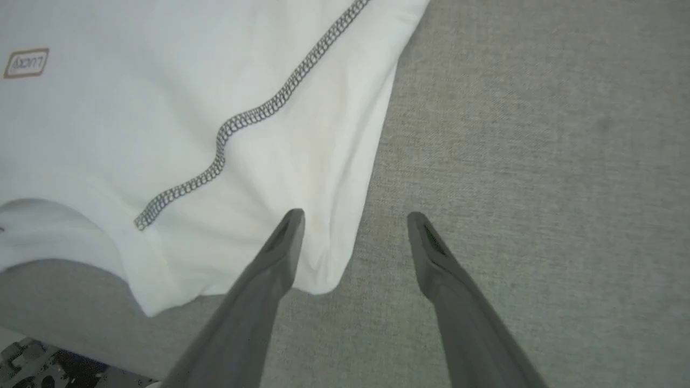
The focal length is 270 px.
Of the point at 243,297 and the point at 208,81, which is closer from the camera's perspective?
the point at 243,297

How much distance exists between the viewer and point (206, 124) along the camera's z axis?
0.146 m

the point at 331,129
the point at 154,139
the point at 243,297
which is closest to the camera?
the point at 243,297

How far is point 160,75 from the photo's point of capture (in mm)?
153

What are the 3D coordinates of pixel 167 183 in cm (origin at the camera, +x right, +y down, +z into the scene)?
(-9.9, -0.5, 14.7)

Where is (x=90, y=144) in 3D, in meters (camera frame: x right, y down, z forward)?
(-0.153, -0.029, 0.154)

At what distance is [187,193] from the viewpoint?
0.472 ft

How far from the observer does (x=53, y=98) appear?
0.158 meters

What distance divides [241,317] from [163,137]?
13.4 cm

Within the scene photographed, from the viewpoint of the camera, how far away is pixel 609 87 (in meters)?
0.131

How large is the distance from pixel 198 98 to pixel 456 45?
0.479 feet

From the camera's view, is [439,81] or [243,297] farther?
[439,81]

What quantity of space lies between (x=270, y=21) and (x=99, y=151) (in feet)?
0.415

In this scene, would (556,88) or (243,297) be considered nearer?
(243,297)

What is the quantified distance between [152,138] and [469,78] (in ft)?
0.600

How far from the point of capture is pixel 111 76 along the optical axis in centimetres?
15.8

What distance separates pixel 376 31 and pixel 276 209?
0.340 feet

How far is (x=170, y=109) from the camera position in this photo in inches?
5.98

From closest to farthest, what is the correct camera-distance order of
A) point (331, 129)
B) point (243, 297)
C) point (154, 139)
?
point (243, 297)
point (331, 129)
point (154, 139)

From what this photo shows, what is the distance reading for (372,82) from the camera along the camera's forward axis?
13.0cm

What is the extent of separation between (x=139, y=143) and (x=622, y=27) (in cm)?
27.2

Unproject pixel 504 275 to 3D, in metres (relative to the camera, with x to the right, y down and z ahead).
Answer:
(0.073, 0.038, 0.120)

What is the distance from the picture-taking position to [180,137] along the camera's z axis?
15.0 centimetres
